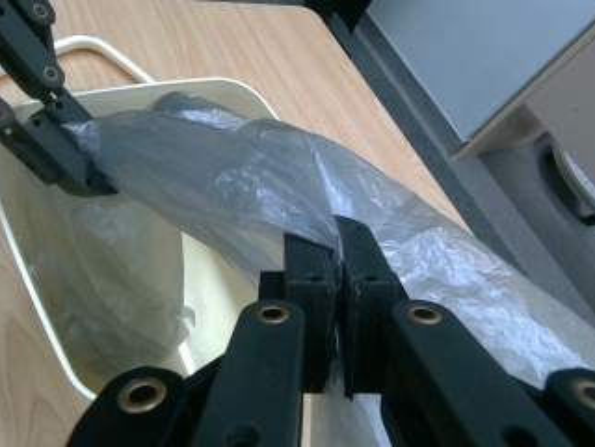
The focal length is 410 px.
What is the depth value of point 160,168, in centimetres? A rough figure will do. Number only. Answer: 13
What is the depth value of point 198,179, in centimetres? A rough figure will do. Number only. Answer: 12
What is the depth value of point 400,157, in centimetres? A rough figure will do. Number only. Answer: 52
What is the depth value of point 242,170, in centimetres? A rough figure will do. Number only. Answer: 12
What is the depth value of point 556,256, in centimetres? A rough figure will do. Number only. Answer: 155
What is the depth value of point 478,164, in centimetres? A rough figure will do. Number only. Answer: 167
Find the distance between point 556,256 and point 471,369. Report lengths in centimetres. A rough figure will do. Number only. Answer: 178
